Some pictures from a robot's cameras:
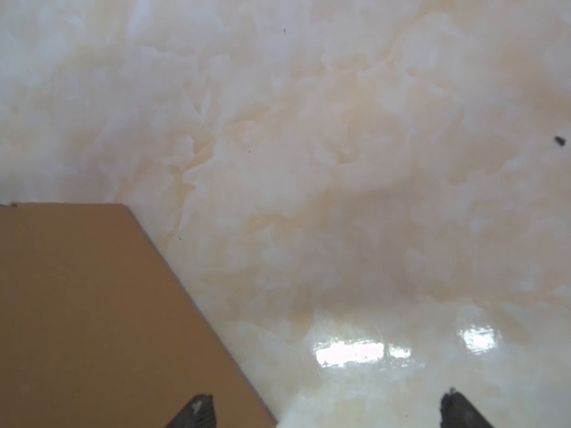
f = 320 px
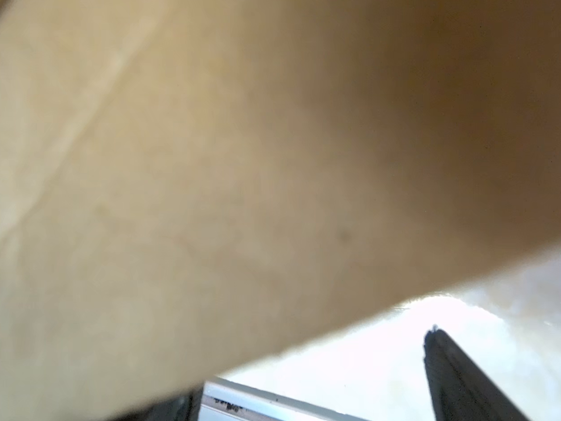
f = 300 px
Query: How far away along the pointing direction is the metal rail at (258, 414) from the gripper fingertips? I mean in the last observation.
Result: 6.3 cm
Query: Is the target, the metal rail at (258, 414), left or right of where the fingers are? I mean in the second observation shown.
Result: left
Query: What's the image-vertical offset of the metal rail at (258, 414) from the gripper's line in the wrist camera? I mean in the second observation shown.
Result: down 15.9 cm
